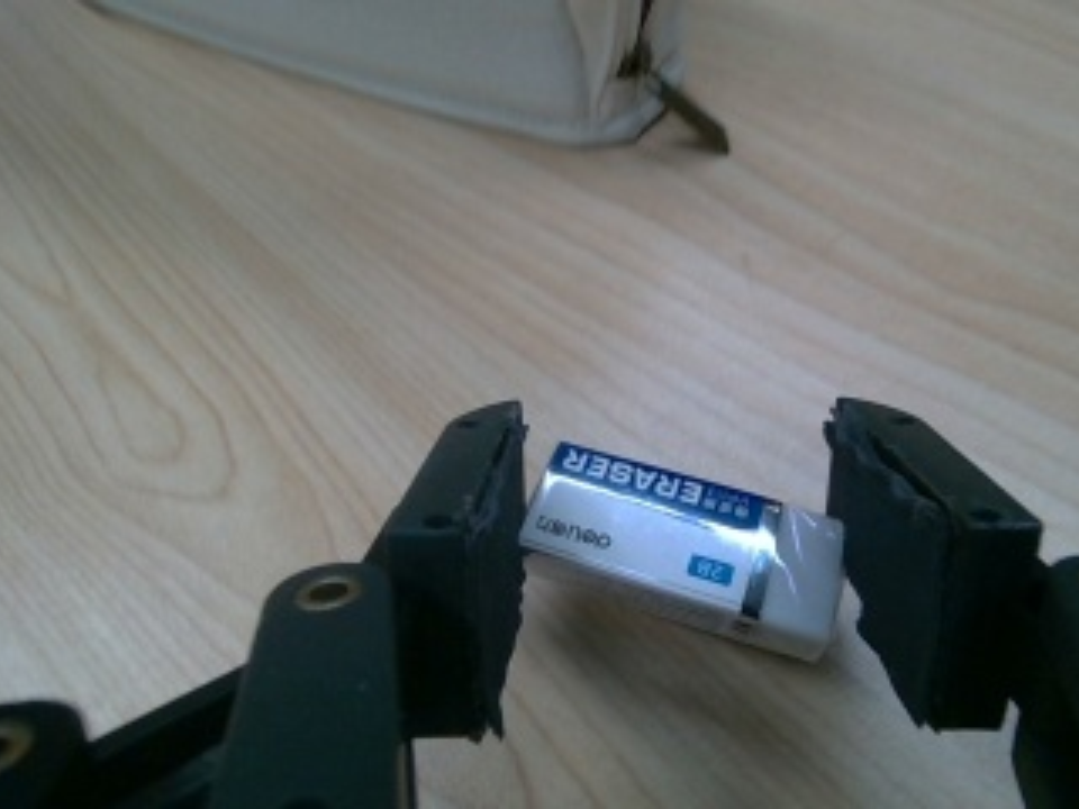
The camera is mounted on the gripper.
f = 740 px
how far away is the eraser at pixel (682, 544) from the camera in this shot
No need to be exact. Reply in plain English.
The depth is 8 cm.
